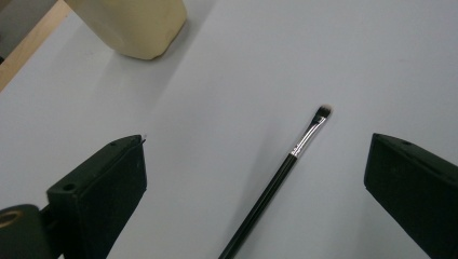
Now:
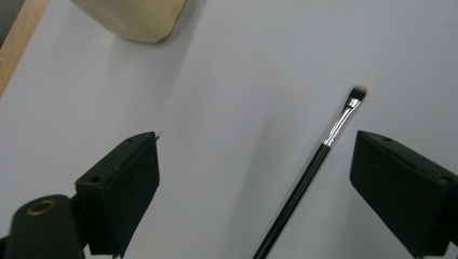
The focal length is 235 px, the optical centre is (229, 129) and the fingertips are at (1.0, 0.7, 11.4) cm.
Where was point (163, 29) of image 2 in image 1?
[157, 48]
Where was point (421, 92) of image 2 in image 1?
[379, 113]
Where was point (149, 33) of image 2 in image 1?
[144, 50]
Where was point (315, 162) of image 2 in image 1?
[282, 171]
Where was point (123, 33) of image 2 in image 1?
[121, 49]
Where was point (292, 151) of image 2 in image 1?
[262, 160]
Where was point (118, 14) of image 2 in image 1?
[117, 29]
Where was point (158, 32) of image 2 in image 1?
[152, 49]
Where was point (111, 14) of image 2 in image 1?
[112, 29]
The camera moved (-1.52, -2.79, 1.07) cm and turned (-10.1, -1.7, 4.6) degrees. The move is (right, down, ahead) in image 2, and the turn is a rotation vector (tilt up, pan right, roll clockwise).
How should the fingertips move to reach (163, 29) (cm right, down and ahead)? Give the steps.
Match in image 1: (157, 48)
Lens distortion: small
Corrected for the turn = (157, 48) rotated by (10.1, 1.7, -4.6) degrees = (151, 6)
Disparity in y = 6 − 29 = -23 px
Pixels from centre = 6 − 129 = -123 px
Depth = (focal length × move down − pixels from centre × move ahead) / disparity = (235 × (-2.79) − (-123) × 1.07) / (-23) = (-655.65 − (-131.61)) / (-23) = -524.04 / (-23) = 22.8 cm
Right of the camera = (x − centre x) × depth / focal length = (163 − 229) × 22.8 / 235 = -6.4 cm
Down from the camera = (y − centre y) × depth / focal length = (29 − 129) × 22.8 / 235 = -9.7 cm
From the fingertips = (right, down, depth) − fingertips = (-6.4, -9.7, 22.8) − (1.0, 0.7, 11.4) = (-7.4, -10.4, 11.4) cm
Would closing now pinch that exact spot? no
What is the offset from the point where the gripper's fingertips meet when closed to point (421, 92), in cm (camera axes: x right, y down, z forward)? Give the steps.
Match in image 1: (379, 113)
Lens distortion: small
Corrected for the turn = (379, 113) rotated by (10.1, 1.7, -4.6) degrees = (391, 57)
Disparity in y = 57 − 92 = -35 px
Pixels from centre = 57 − 129 = -72 px
Depth = (focal length × move down − pixels from centre × move ahead) / disparity = (235 × (-2.79) − (-72) × 1.07) / (-35) = (-655.65 − (-77.04)) / (-35) = -578.61 / (-35) = 16.5 cm
Right of the camera ≈ 13.7 cm
Down from the camera ≈ -2.6 cm
From the fingertips = (right, down, depth) − fingertips = (13.7, -2.6, 16.5) − (1.0, 0.7, 11.4) = (12.7, -3.3, 5.1) cm
Would closing now pinch that exact spot? no
